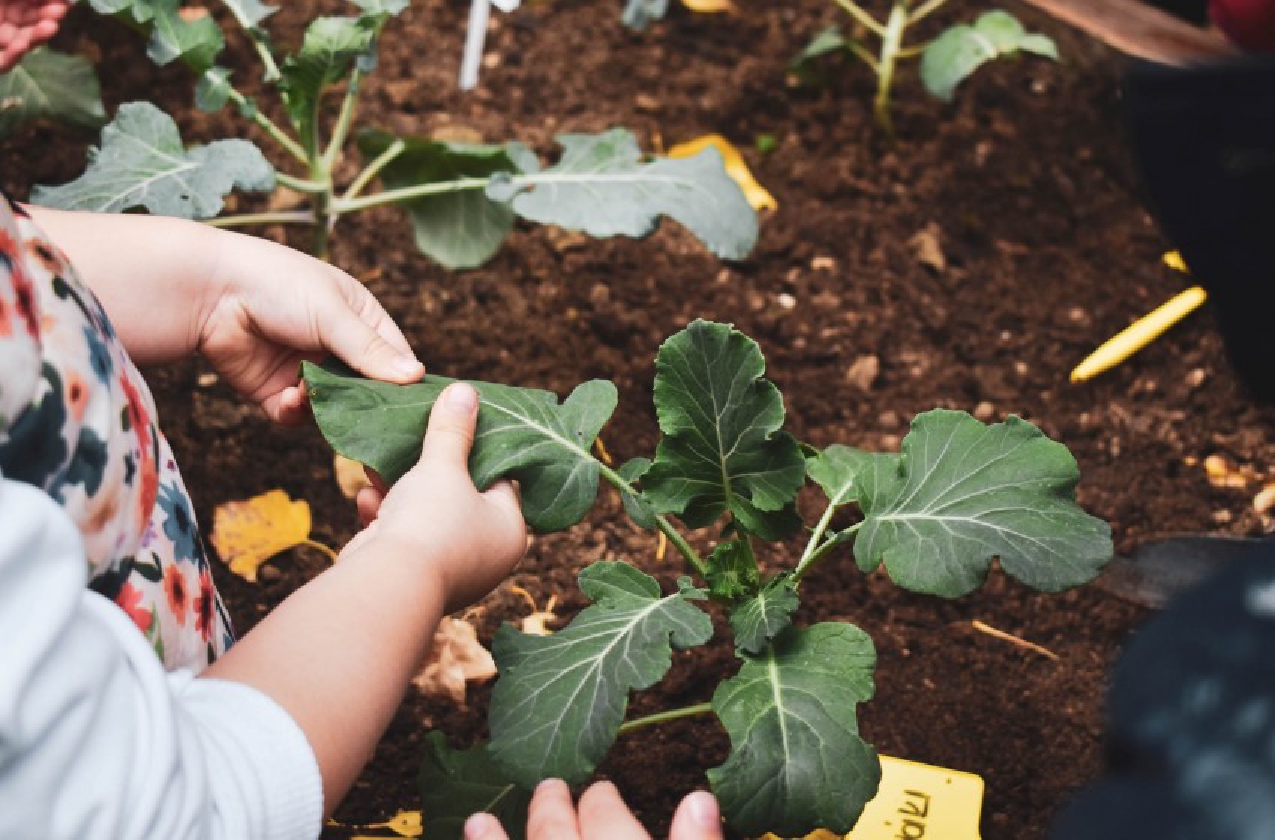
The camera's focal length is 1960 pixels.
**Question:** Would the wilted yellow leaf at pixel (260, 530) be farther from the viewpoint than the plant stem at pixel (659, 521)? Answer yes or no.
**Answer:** Yes.

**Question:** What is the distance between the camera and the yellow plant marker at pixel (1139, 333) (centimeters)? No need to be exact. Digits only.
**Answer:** 104

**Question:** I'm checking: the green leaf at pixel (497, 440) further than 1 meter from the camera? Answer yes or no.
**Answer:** No.

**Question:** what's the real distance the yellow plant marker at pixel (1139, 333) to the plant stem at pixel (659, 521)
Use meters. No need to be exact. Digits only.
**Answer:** 0.35

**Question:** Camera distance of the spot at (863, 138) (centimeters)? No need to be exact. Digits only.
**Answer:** 116

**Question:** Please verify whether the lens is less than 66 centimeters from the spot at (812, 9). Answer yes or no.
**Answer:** No.

